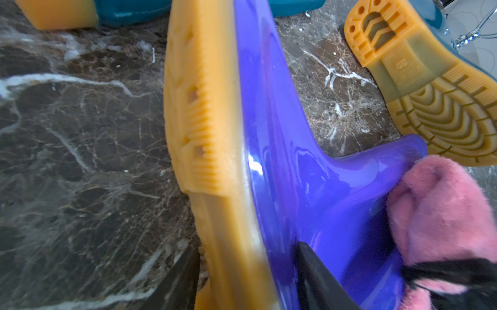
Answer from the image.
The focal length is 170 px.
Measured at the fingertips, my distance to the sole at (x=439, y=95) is 26.8 cm.
